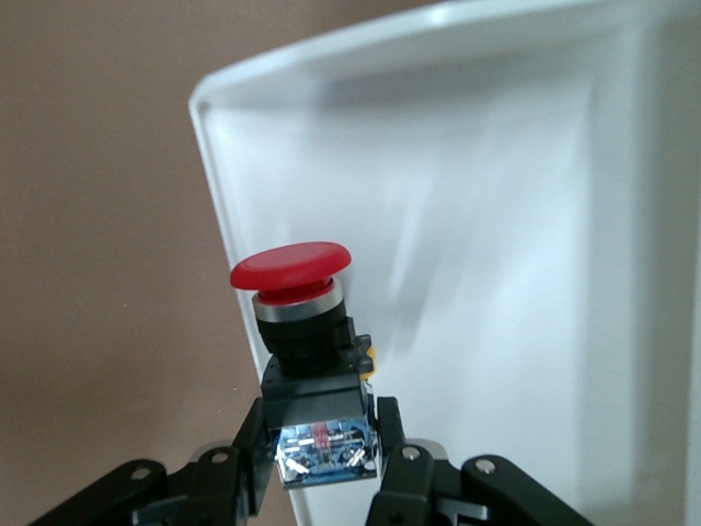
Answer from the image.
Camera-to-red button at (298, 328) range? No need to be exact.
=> roughly 5in
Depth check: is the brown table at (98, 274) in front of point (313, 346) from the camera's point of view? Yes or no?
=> no
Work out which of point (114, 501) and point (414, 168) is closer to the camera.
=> point (114, 501)
